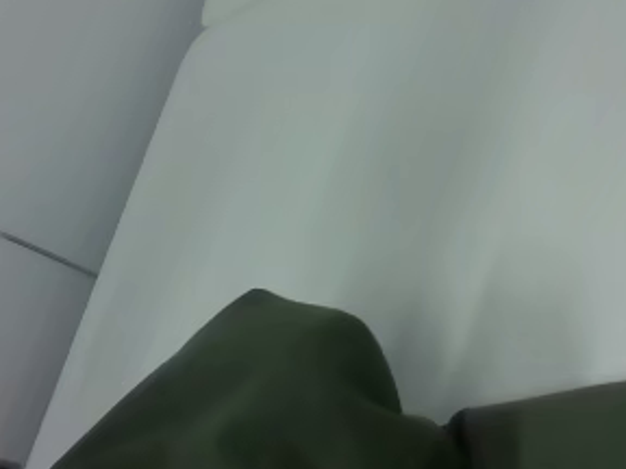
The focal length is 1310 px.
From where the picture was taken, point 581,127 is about 527 mm away.
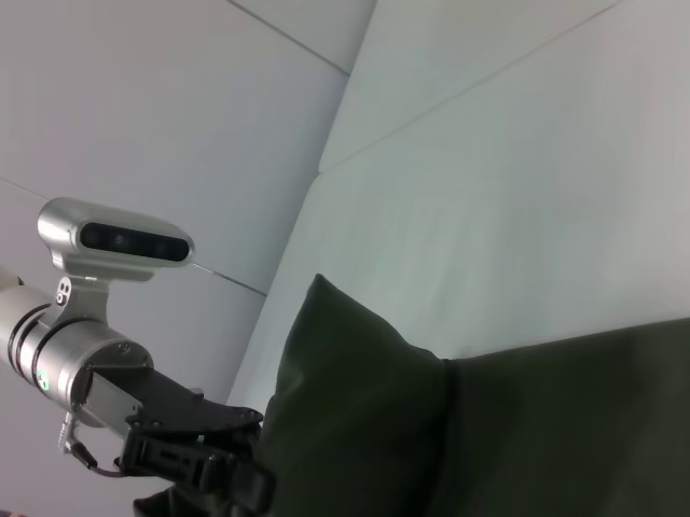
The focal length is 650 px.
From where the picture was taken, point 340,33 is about 1163 mm away.
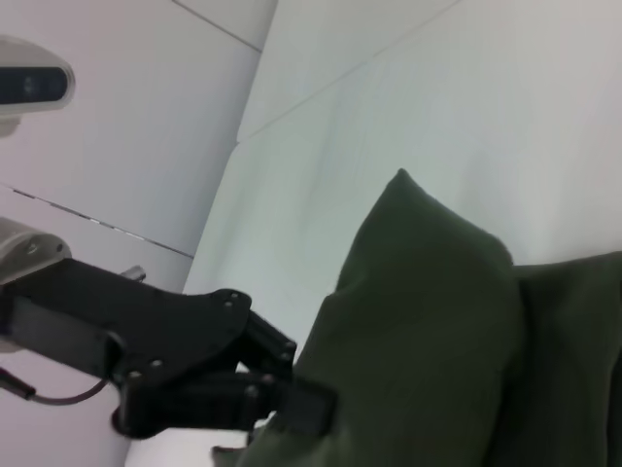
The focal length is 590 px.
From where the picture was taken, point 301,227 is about 673 mm away.
